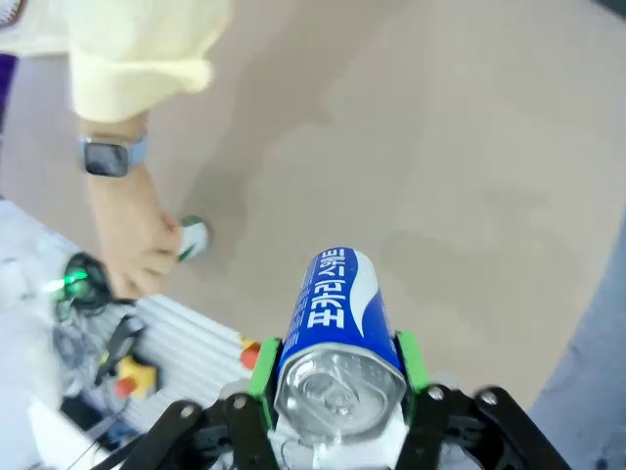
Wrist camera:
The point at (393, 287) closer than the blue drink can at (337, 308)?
no
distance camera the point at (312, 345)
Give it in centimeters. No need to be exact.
13 cm, roughly.
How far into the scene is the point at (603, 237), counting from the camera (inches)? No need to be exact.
Maybe 13 in.
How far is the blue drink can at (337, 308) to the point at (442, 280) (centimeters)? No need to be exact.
roughly 28 cm
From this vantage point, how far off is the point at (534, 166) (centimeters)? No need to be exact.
It's 35 cm away.
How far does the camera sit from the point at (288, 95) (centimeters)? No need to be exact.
Around 41 cm.
